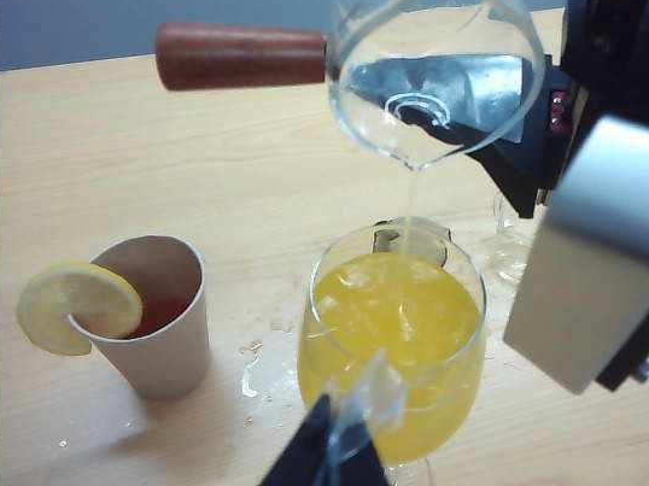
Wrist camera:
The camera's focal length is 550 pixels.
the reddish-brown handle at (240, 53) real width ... 0.7 inches.
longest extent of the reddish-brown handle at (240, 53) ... 1.8 inches.
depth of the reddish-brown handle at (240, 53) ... 6.0 inches.
